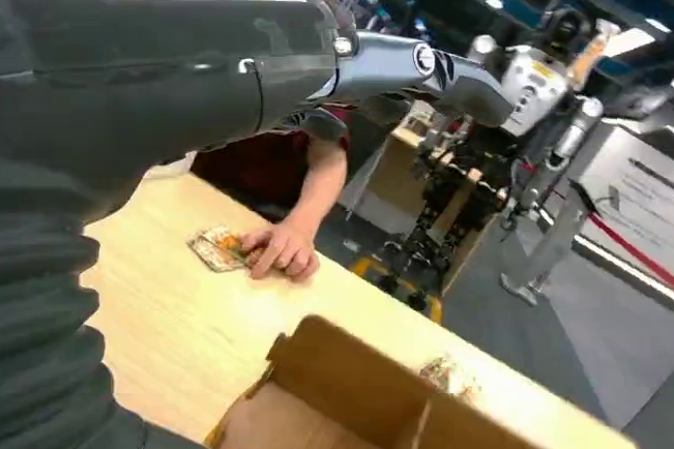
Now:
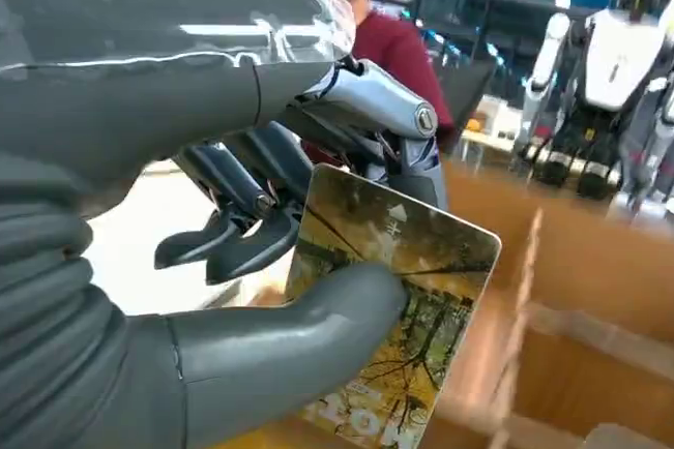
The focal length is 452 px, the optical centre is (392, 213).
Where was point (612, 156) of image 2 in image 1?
[502, 178]
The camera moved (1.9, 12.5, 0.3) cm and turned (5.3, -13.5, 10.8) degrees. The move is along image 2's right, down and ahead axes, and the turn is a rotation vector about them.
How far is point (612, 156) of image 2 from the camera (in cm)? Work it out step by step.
Match in image 1: (502, 178)
Lens distortion: small
Without the rotation = (502, 178) rotated by (-5.3, 13.5, -10.8) degrees = (617, 186)
Shift in y = 186 - 156 = 30 px
Pixels from centre = 186 - 213 = -27 px
Depth = (focal length * move down - pixels from centre * move ahead) / shift = (452 * 12.5 - (-27) * 0.3) / 30 = (5650 - (-8.1)) / 30 = 5658.1 / 30 = 188.6 cm
